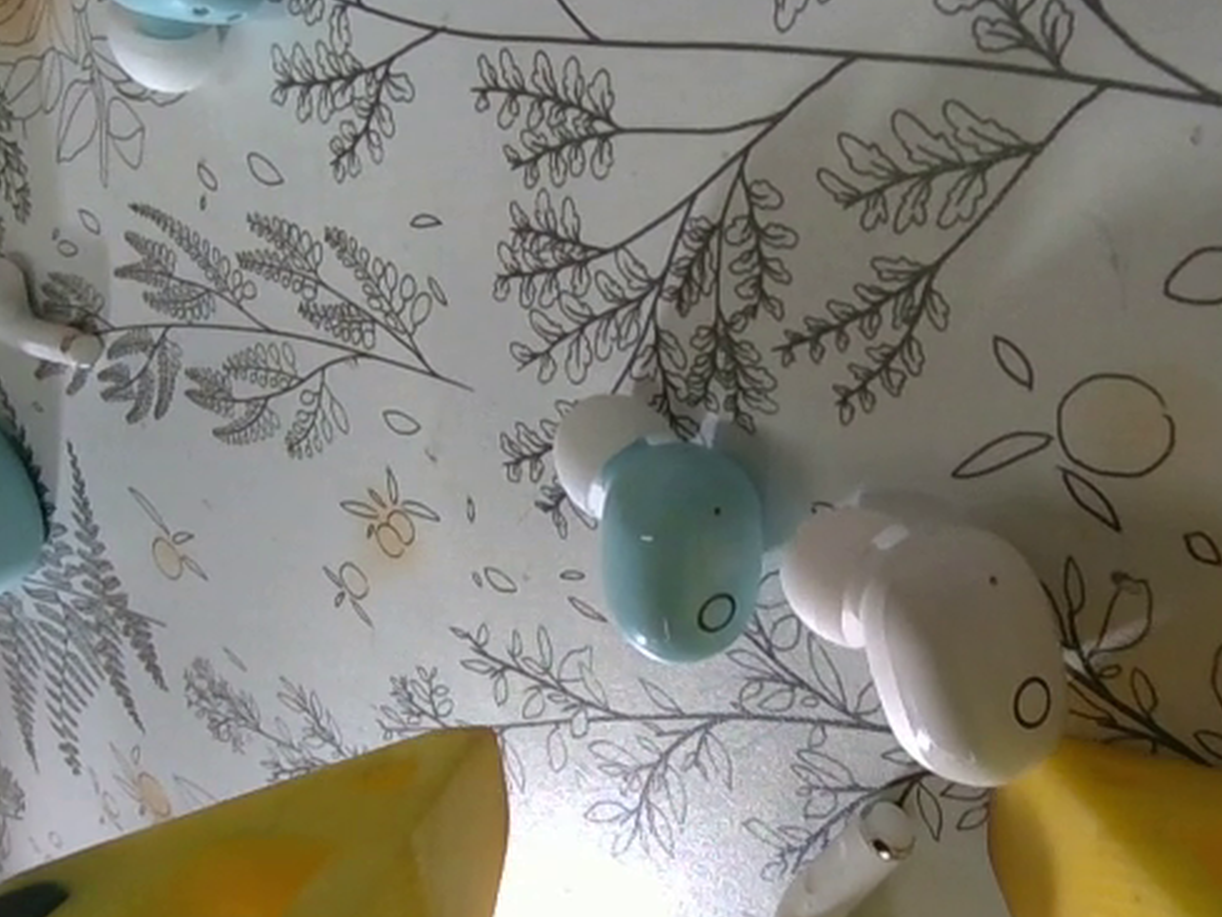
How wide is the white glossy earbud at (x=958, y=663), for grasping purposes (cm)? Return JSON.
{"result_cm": 1.6}

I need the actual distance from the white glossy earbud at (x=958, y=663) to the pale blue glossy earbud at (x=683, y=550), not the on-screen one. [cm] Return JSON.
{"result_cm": 2.7}

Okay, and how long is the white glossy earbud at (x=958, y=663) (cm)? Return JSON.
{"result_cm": 2.6}

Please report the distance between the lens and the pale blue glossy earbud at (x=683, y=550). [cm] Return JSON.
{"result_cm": 8.9}

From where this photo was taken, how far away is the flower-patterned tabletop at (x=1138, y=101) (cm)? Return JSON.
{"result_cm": 7.1}

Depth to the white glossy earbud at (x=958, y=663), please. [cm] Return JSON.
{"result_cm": 7.3}

